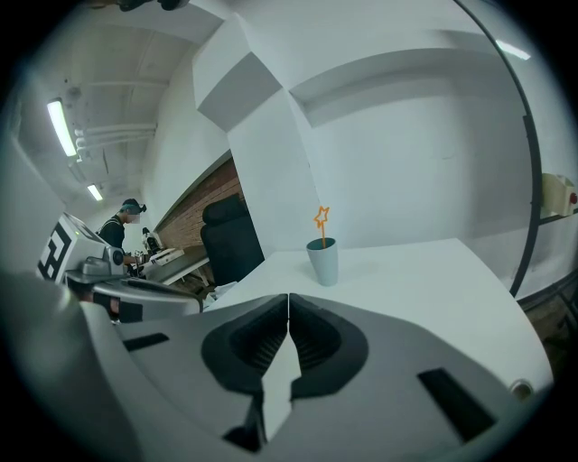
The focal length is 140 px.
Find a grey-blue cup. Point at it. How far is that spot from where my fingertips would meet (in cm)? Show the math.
Where the fingertips would meet: pixel (281, 293), depth ~ 10.7 cm
Grey-blue cup: pixel (323, 259), depth ~ 31.6 cm
Ahead = object depth - fingertip depth = 31.6 - 10.7 = 20.9 cm
Right of the fingertips ~ 8.8 cm
Down from the fingertips ~ 1.8 cm
Straight-line distance = sqrt(ahead**2 + right**2 + down**2) = sqrt(20.9**2 + 8.8**2 + 1.8**2) = 22.7 cm
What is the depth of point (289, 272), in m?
0.471
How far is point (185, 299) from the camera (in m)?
0.102
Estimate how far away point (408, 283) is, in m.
0.247
